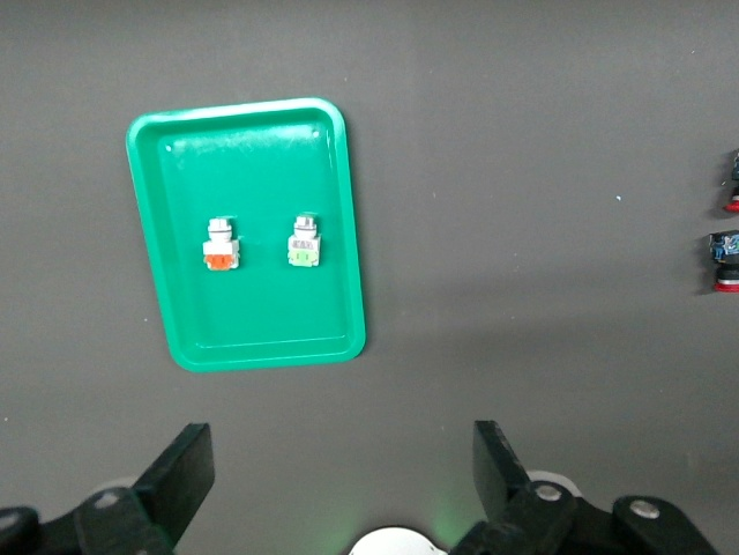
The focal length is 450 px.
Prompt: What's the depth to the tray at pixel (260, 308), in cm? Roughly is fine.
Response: 61 cm.

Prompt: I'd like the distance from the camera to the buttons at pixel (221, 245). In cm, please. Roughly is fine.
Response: 56 cm.

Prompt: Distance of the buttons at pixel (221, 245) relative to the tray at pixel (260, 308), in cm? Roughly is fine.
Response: 10 cm.

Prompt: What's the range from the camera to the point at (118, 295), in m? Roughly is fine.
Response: 0.61 m.

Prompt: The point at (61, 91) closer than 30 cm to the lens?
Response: No.

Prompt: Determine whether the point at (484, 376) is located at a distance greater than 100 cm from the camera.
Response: No.

